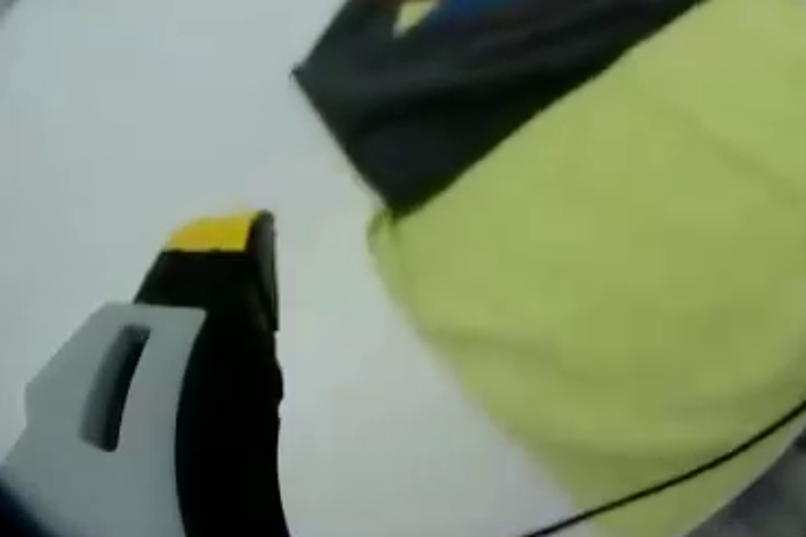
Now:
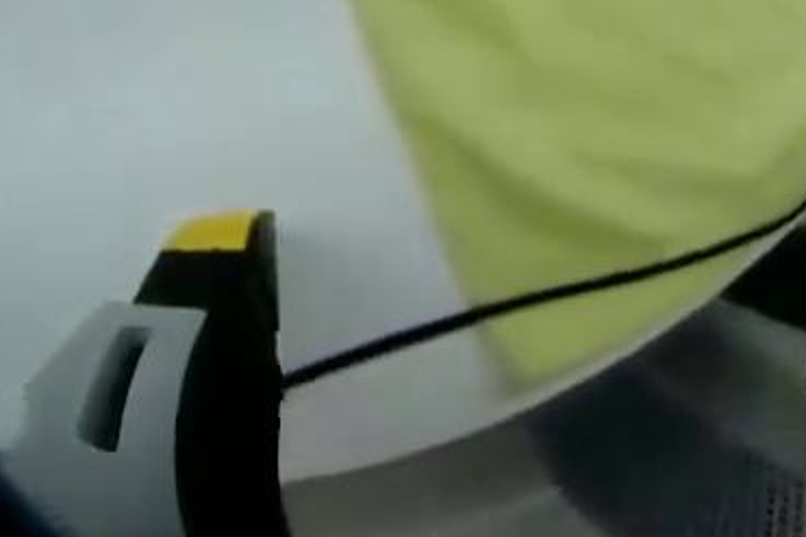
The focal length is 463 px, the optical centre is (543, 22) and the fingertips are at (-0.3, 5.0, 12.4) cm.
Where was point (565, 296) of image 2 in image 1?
[654, 493]
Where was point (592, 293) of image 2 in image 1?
[675, 486]
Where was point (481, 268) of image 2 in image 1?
[586, 493]
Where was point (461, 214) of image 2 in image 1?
[567, 473]
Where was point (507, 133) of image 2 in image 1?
[583, 420]
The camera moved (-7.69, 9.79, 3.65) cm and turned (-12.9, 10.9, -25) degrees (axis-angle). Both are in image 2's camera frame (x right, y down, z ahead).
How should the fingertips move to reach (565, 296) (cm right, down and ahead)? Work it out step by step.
In image 1: (654, 493)
Lens distortion: too large to triangulate
Estimated depth: about 13.4 cm
Right of the camera: about 0.8 cm
Down from the camera: about 9.1 cm
From the fingertips = (right, down, depth) - fingertips = (0.8, 9.1, 13.4) - (-0.3, 5.0, 12.4) = (1.1, 4.1, 1.0) cm
Between the fingers? no
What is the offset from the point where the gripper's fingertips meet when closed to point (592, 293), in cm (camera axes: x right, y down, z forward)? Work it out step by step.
In image 1: (675, 486)
Lens distortion: too large to triangulate
Estimated depth: about 13.7 cm
Right of the camera: about 1.7 cm
Down from the camera: about 9.2 cm
From the fingertips = (right, down, depth) - fingertips = (1.7, 9.2, 13.7) - (-0.3, 5.0, 12.4) = (2.0, 4.2, 1.3) cm
Between the fingers? no
